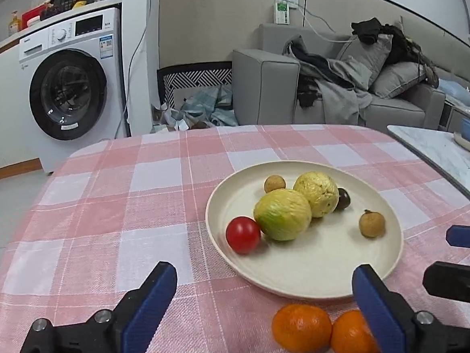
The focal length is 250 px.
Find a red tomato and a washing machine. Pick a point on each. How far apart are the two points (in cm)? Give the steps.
Red tomato: at (242, 230), depth ~ 20.5 cm
Washing machine: at (72, 103), depth ~ 99.1 cm
Gap across the image ~ 117.0 cm
Depth gap = 99.1 - 20.5 = 78.6 cm
Straight-line distance = sqrt(gap across the image**2 + depth gap**2) = sqrt(117.0**2 + 78.6**2) = 141.0 cm
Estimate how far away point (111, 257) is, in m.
0.199
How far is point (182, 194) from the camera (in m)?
0.288
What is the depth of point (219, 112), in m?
1.565
